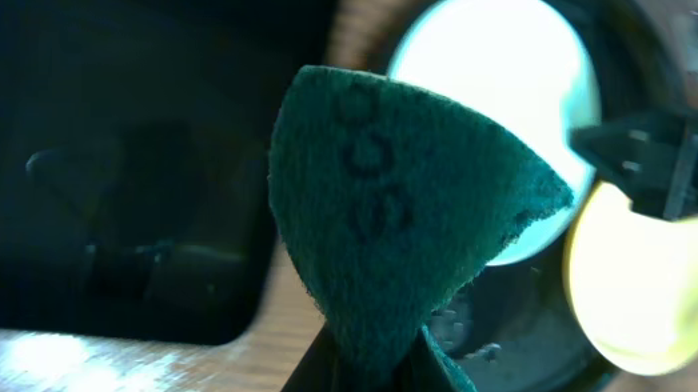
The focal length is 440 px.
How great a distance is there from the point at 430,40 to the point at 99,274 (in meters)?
0.234

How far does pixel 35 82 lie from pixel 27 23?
0.026 m

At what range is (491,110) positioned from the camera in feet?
1.000

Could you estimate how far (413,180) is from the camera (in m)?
0.071

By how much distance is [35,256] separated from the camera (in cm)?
21.4

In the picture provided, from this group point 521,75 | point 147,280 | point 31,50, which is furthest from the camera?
point 521,75

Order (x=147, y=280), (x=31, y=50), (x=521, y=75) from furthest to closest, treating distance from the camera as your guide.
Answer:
(x=521, y=75) → (x=147, y=280) → (x=31, y=50)

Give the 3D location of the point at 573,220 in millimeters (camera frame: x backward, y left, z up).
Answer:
(-352, -187, -21)

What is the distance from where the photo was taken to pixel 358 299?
0.072 metres

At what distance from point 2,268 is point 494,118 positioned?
29.8 centimetres

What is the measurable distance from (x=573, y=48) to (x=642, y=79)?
106 millimetres

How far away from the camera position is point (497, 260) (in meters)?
0.327

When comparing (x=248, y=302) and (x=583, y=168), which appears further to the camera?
(x=583, y=168)

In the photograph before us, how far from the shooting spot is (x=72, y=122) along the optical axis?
0.698ft

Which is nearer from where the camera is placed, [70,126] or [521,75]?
[70,126]

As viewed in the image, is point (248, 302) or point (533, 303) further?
point (533, 303)

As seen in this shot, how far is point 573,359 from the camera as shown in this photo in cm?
37.9

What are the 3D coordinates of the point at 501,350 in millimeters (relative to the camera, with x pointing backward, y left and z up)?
(-342, -122, -123)

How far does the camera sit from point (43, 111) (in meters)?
0.208

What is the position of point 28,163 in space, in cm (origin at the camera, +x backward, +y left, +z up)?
(-20.8, 14.9, 1.5)

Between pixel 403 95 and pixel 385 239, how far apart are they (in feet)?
0.080

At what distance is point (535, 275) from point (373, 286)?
32.0 centimetres

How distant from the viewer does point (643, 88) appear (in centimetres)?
37.6
